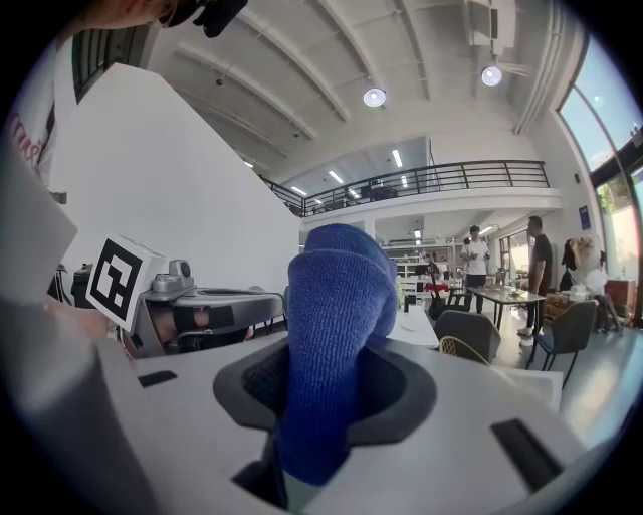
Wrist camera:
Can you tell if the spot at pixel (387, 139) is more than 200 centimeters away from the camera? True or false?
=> True.
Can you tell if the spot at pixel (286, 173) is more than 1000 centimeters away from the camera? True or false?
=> False.
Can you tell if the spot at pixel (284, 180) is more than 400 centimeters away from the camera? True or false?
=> True.
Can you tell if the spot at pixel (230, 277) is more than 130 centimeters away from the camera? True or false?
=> True.
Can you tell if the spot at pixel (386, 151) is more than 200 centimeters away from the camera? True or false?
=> True.
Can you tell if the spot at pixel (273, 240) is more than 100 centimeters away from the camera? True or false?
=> True.
